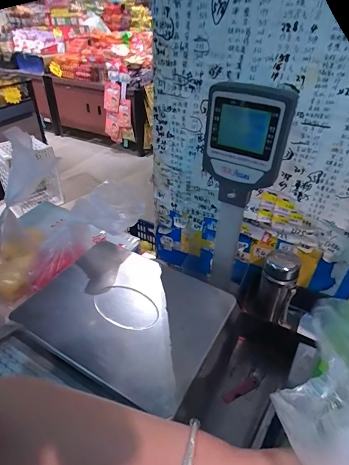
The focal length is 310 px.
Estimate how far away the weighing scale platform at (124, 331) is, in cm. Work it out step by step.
Opposite edges: (20, 305), (209, 399)
Real span ≈ 38.8 cm
Apparent span = sqrt((209 - 20)^2 + (399 - 305)^2) = 211 px
Depth = focal length * real span / apparent span = 310 * 38.8 / 211 = 57.0 cm
